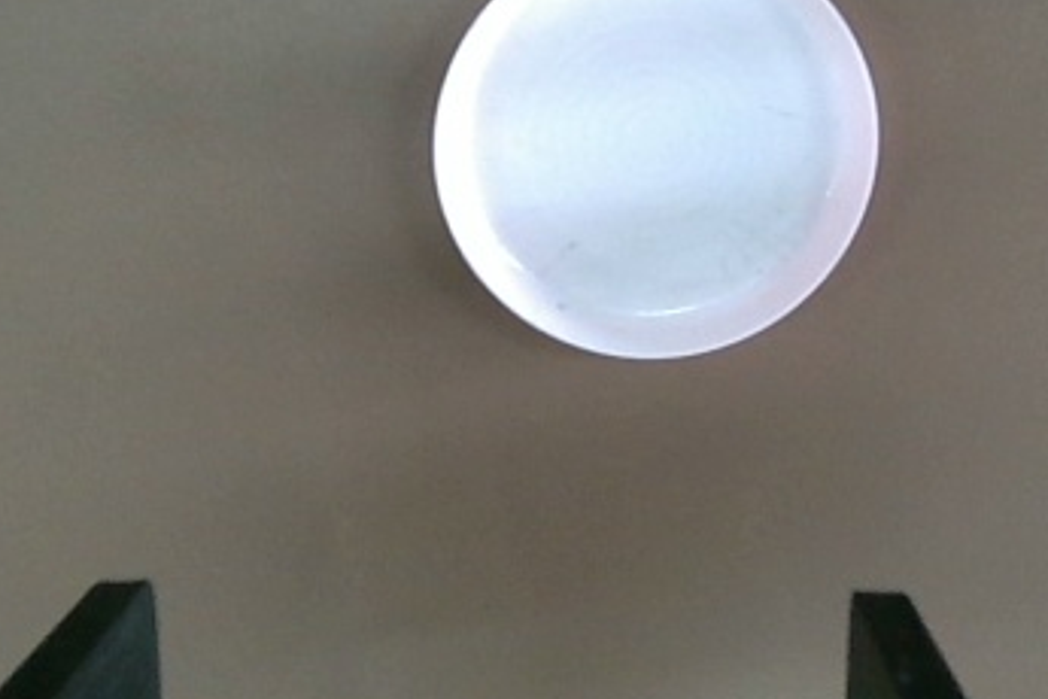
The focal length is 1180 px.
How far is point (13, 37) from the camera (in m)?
0.479
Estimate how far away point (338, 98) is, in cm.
49.3
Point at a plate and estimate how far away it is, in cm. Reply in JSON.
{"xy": [654, 117], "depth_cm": 50.1}
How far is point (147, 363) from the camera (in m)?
0.520
